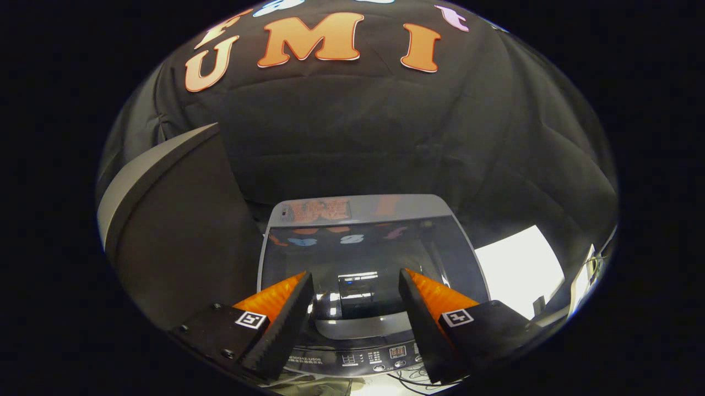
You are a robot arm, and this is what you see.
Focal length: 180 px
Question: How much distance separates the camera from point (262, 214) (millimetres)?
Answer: 993mm

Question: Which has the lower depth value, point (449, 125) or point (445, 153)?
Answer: Point (449, 125)

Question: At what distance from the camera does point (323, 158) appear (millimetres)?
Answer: 733mm

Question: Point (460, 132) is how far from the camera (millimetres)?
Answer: 689mm

